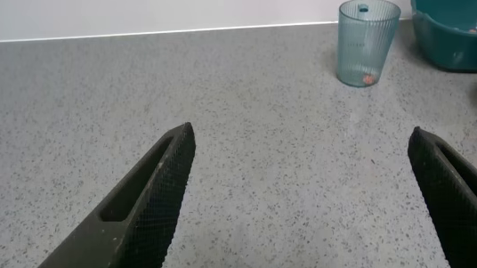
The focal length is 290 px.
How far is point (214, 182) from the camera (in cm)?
33.7
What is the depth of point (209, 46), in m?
0.576
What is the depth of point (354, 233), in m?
0.284
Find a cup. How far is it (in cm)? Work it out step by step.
Pixel: (367, 41)
Edge pixels: (337, 41), (391, 43)
Size in pixels = sqrt((391 - 337)^2 + (43 - 41)^2) = 54 px
True size: about 7.5 cm
Distance = focal length * true size / size in pixels = 290 * 7.5 / 54 = 40.3 cm
